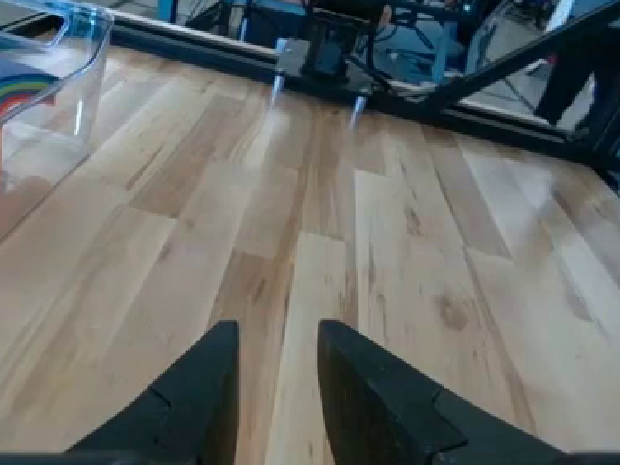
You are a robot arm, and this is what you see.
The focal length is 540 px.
the spot at pixel [249, 71] range from camera: 717 millimetres.
the spot at pixel [32, 322] camera depth: 260 millimetres.
camera-to-spot at pixel [175, 238] distance: 360 millimetres.
